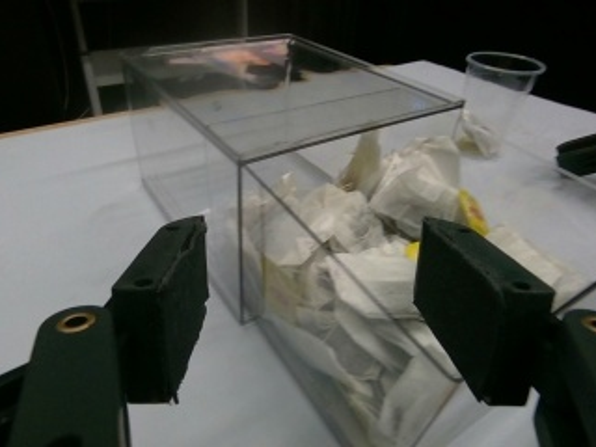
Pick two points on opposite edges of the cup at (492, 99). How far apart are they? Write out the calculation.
Physical span: about 5.7 cm
Endpoints: (464, 84), (517, 113)
Span in the image = sqrt((517 - 464)^2 + (113 - 84)^2) = 60 px
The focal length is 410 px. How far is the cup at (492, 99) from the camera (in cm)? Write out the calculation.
Depth = focal length * physical span / span in the image = 410 * 5.7 / 60 = 39.0 cm
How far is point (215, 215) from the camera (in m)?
0.224
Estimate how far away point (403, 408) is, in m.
0.133
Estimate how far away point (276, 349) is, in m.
0.227
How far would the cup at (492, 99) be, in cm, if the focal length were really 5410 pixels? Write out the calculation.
Depth = focal length * physical span / span in the image = 5410 * 5.7 / 60 = 514.0 cm
